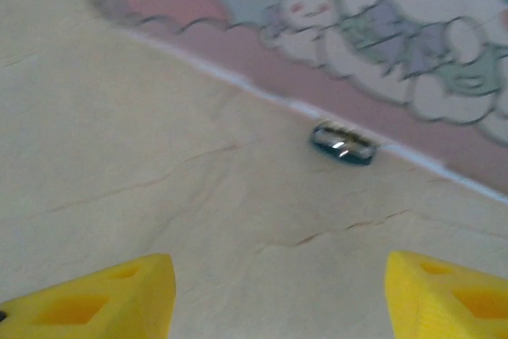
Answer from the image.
**Question:** Horizontally, does moving the gripper right lead away from the tiny bluish-grey metal padlock? Yes or no?
**Answer:** No.

**Question:** Does the gripper lie to the left of the pale blue rectangular tin at pixel [397, 24]? Yes or no?
**Answer:** Yes.

**Question:** is the pale blue rectangular tin at pixel [397, 24] down or up from the tiny bluish-grey metal padlock in the photo? one word answer
**Answer:** Up.

